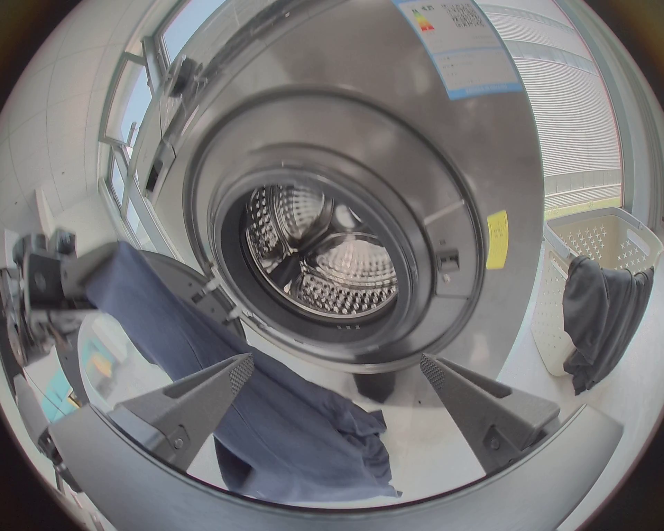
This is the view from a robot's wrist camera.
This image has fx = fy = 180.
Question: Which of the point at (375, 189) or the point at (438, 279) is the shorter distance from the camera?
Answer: the point at (375, 189)

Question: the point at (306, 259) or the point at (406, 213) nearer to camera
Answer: the point at (406, 213)

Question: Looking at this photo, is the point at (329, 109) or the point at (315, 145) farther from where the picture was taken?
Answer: the point at (315, 145)

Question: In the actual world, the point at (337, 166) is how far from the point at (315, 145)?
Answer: around 2.9 centimeters

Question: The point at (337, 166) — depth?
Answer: around 14.7 centimeters

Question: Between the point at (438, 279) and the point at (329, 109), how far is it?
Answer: around 18.9 centimeters

